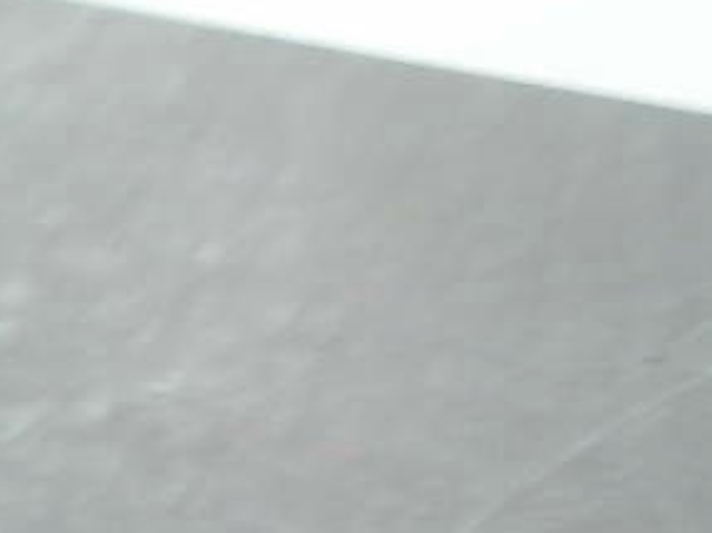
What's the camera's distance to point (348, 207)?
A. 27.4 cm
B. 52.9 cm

B

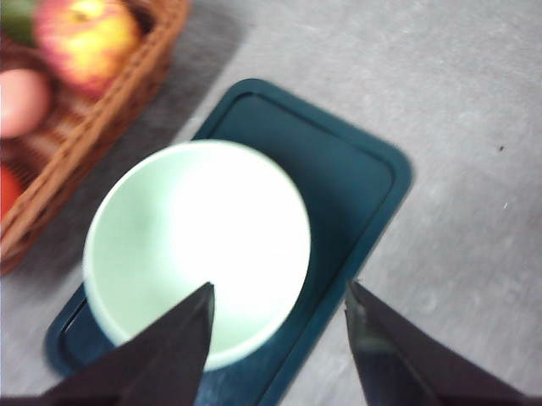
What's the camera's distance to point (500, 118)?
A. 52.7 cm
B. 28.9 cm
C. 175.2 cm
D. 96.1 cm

B

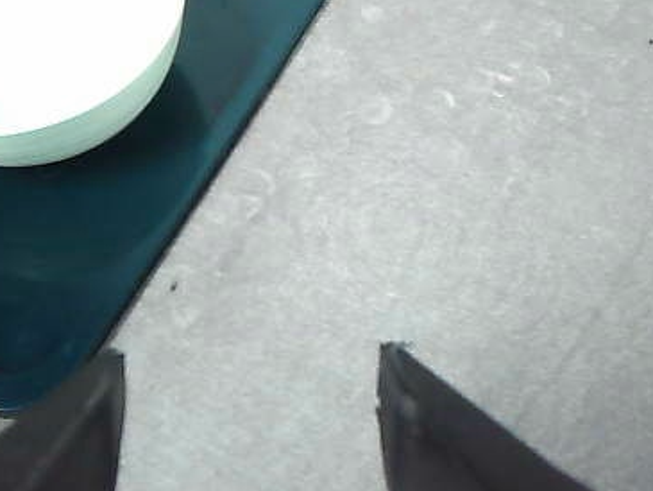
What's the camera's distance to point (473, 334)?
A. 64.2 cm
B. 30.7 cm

B

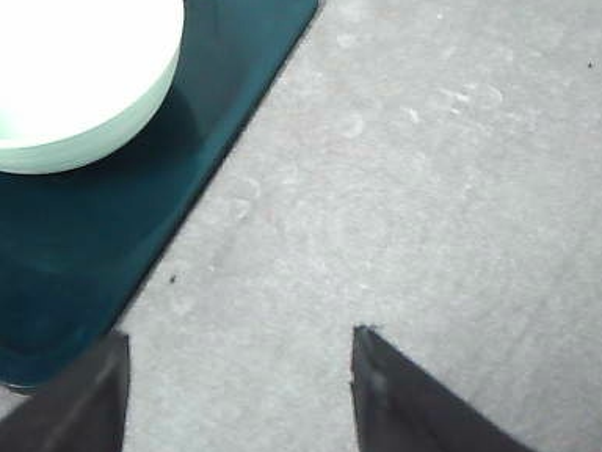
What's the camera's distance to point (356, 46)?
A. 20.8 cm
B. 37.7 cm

B

